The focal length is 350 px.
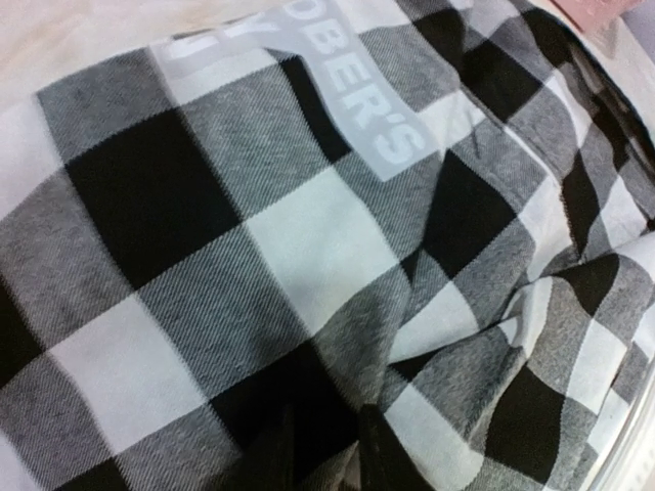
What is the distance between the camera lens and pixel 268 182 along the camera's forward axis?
0.095m

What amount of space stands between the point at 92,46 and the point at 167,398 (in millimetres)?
142

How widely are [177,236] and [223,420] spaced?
0.164 feet

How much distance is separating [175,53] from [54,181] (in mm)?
52

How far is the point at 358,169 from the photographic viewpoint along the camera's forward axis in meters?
0.104

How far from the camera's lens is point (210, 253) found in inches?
3.48

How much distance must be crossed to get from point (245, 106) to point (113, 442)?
102 millimetres

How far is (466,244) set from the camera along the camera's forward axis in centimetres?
11.5

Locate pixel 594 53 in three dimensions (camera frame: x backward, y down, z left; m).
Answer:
(-0.199, -0.154, -0.222)

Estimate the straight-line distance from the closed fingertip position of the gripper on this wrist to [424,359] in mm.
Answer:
34

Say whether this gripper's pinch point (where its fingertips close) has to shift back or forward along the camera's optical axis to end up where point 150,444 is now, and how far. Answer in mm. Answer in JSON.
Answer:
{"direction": "back", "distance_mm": 18}

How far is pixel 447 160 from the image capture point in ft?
0.401

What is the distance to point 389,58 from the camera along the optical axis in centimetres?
11.6

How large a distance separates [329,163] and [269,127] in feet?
0.067

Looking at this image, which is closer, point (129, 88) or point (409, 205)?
point (129, 88)

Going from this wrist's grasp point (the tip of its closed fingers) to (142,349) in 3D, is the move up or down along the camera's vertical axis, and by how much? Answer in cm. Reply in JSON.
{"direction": "up", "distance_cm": 2.4}

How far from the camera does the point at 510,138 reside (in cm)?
13.0

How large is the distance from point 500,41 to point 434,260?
12.4cm

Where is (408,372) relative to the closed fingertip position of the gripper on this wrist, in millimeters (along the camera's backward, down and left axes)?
(-3, -14, -24)

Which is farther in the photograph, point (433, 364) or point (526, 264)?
point (526, 264)

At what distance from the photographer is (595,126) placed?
158 mm

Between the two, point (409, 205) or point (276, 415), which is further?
point (409, 205)

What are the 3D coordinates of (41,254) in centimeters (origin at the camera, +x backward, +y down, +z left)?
(-7.4, 0.4, 7.8)

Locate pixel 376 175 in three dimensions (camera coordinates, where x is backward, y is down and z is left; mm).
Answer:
(-105, -20, -16)

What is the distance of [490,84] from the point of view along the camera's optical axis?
0.449 feet
